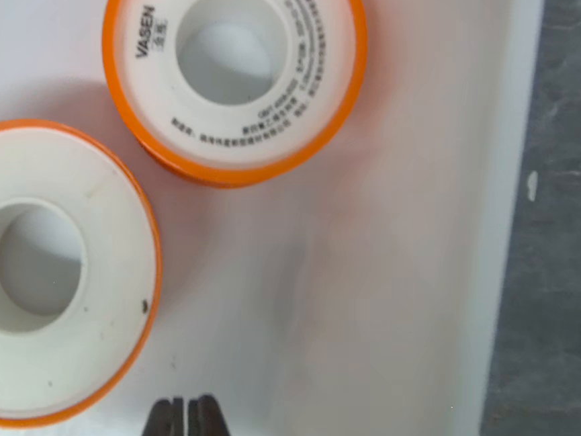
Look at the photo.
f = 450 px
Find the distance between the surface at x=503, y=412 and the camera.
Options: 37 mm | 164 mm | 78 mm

164 mm

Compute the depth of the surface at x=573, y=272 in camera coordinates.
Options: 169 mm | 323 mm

169 mm

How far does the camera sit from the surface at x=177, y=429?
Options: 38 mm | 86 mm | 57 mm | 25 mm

86 mm

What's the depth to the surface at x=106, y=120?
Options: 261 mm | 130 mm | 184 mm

130 mm

